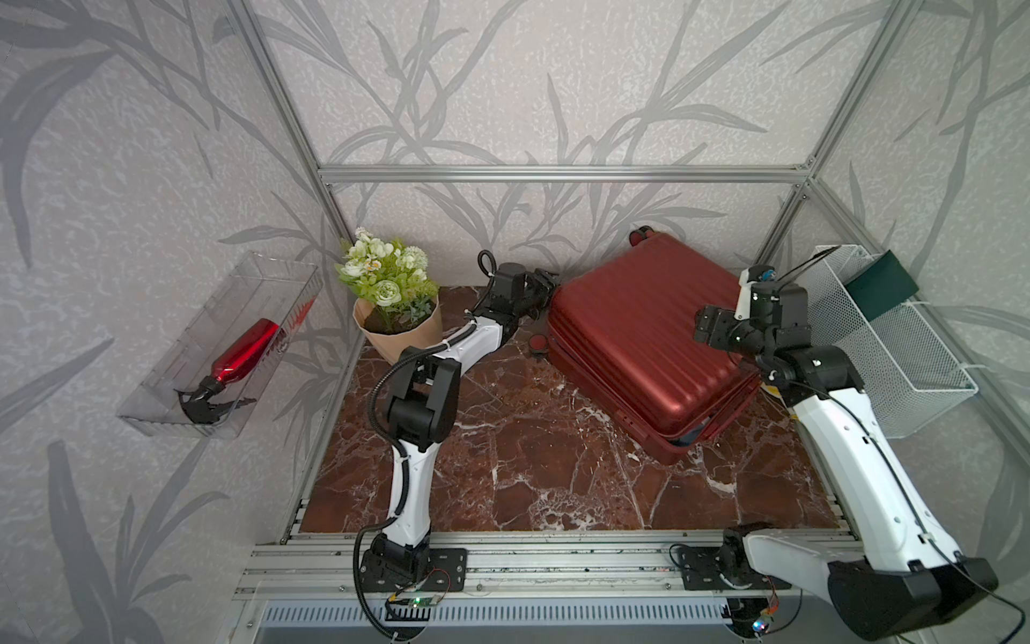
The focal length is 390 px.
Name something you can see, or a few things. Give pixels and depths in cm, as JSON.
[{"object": "green white artificial flowers", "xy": [394, 276], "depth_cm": 86.6}, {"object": "aluminium frame profiles", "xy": [380, 173], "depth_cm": 95.7}]
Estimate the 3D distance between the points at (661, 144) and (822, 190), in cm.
39.6
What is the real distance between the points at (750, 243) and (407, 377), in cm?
103.9
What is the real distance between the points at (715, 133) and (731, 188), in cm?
16.6
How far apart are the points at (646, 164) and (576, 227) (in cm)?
24.6
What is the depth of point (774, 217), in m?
1.085
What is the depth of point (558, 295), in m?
0.911
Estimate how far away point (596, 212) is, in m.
1.081
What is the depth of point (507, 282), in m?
0.782
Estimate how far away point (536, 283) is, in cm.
90.0
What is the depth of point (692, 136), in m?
0.922
